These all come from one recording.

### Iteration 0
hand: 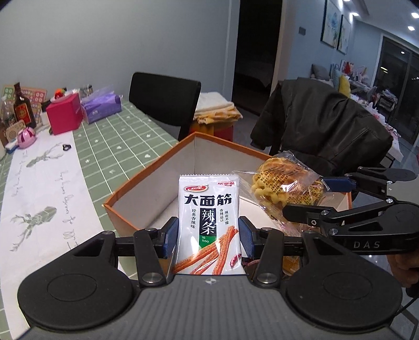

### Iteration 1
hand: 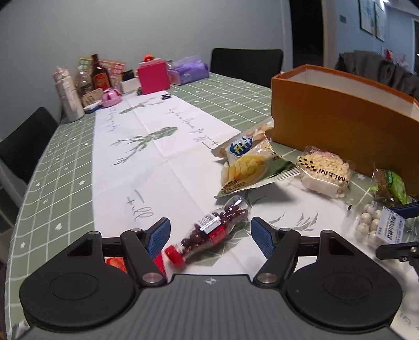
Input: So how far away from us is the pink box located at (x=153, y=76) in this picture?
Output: 26.8 in
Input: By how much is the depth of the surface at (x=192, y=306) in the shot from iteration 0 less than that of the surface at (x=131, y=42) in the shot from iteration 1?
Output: 28.6 in
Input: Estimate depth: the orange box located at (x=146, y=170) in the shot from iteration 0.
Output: 10.6 in
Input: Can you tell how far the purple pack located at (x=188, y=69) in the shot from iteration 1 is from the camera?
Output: 28.6 in
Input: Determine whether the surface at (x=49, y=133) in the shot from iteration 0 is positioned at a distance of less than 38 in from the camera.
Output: Yes
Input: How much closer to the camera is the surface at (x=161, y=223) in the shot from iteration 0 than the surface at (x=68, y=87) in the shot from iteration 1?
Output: 9.1 in
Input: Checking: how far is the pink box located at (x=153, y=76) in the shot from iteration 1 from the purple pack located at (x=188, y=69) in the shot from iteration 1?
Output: 5.9 in
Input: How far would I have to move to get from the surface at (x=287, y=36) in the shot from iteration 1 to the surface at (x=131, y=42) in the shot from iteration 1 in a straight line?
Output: 45.6 in
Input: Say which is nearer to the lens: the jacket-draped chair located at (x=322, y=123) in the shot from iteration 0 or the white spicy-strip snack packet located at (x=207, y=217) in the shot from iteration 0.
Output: The white spicy-strip snack packet
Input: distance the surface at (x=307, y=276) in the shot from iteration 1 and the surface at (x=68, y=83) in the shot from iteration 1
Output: 34.4 in
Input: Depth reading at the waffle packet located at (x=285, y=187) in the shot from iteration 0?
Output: 7.2 in
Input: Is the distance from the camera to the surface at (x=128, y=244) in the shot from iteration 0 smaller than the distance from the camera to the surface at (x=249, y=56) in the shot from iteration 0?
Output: Yes
